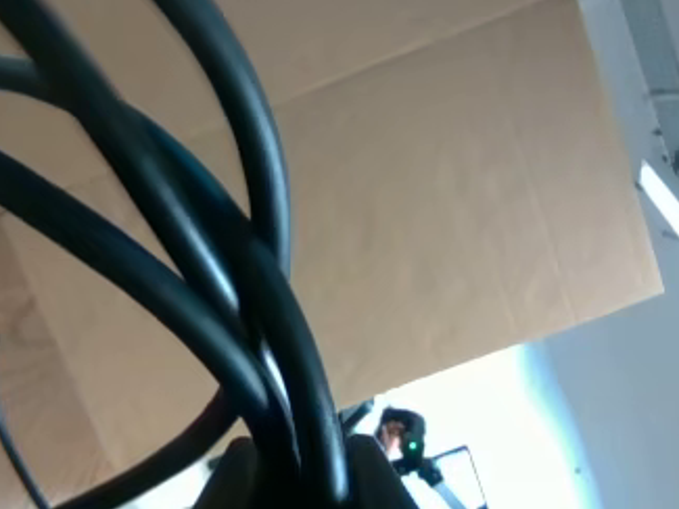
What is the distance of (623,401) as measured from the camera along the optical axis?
366.1 centimetres

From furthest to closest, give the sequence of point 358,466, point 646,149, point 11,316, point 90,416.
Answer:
point 646,149 > point 90,416 > point 11,316 > point 358,466

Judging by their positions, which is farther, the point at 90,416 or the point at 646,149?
the point at 646,149

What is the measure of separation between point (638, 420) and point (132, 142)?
13.207 feet

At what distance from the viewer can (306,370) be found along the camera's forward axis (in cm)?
9.0

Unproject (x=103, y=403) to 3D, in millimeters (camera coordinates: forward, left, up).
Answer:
(911, 322, -203)

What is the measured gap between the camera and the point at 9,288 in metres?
0.822

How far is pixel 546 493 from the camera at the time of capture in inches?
146.54

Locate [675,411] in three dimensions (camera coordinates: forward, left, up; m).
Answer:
(3.674, -1.744, -0.818)

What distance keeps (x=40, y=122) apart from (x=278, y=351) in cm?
84.8

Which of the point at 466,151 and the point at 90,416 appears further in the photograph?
the point at 90,416

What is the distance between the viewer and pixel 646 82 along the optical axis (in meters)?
3.395

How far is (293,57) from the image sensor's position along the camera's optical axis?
82.3 centimetres

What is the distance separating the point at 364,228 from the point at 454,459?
1.894 meters

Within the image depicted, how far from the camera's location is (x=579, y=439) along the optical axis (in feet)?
12.097

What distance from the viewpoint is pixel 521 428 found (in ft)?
12.035

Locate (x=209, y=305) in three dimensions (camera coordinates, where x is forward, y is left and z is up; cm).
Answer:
(8.7, 1.7, -0.7)

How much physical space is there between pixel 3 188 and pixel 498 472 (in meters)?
3.893

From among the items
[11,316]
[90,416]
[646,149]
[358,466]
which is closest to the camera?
[358,466]

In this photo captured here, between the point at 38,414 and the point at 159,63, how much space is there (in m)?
0.449

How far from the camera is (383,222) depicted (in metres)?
0.872

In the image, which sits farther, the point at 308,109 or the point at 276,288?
the point at 308,109

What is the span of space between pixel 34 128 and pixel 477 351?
64.3 centimetres
